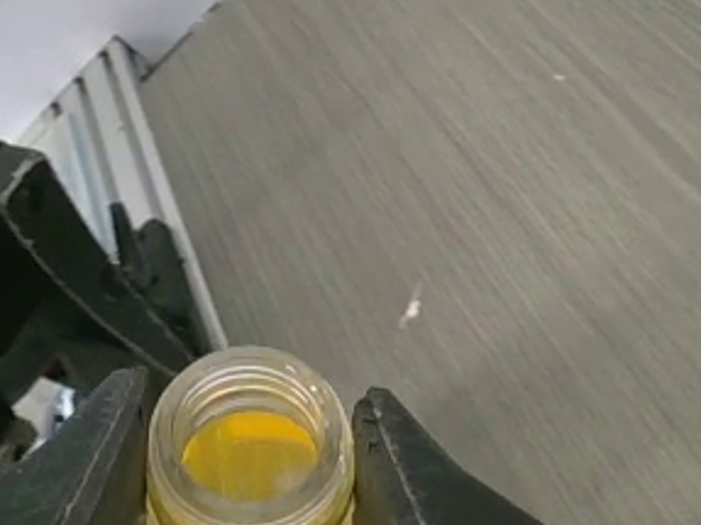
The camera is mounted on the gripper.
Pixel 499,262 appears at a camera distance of 42.8 centimetres.
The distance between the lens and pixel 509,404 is 39.6 centimetres.
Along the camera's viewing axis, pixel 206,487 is 14.1 centimetres out.
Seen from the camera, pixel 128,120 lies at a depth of 67.0 centimetres.
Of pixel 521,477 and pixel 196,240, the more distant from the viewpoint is pixel 196,240.
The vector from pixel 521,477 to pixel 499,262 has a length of 9.7 centimetres.
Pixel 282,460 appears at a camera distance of 14.2 centimetres.
